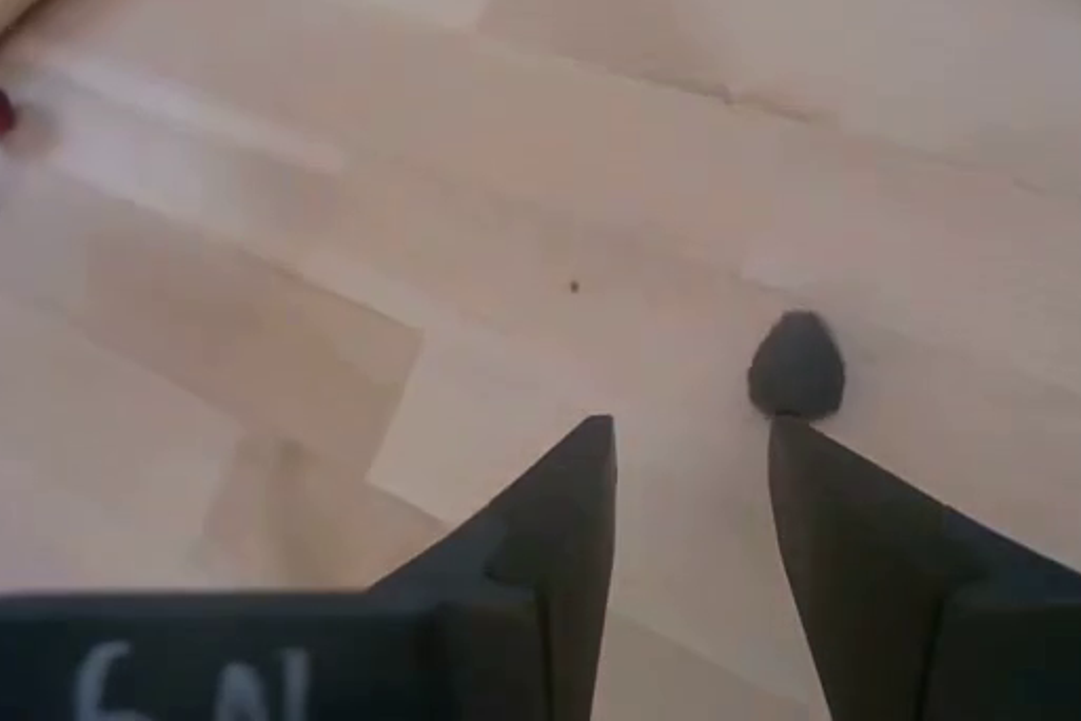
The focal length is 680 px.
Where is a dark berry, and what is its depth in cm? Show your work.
Pixel: (799, 363)
Edges: (751, 365), (843, 365)
Apparent span = 843 - 751 = 92 px
Real span ≈ 2.3 cm
Depth = focal length * real span / apparent span = 680 * 2.3 / 92 = 17.0 cm
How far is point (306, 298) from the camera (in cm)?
22.1
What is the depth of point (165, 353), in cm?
23.1
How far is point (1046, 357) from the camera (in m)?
0.164
